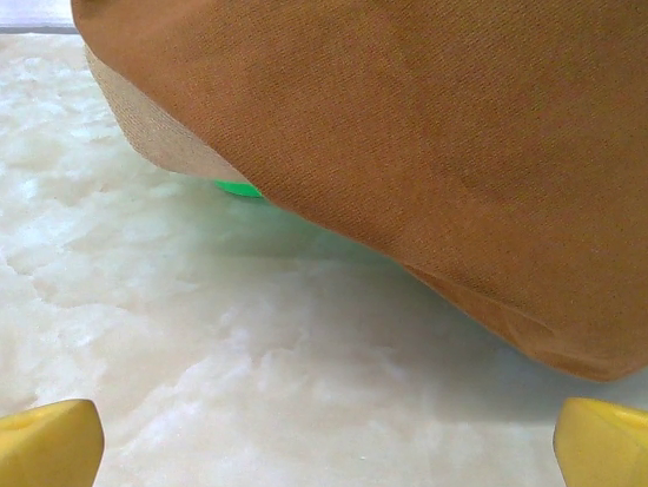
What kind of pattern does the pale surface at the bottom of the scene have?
It has a cloudy, marble-like pattern with soft veins.
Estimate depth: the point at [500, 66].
~10.4 centimeters
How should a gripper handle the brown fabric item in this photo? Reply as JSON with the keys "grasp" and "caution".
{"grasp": "pinch a fold or edge of the fabric between the jaws", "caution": "lift slowly, since soft cloth can sag and may drag nearby things with it"}
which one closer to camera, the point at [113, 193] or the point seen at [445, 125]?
The point seen at [445, 125]
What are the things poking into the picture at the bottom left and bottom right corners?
They are the yellow fingertips of the gripper.
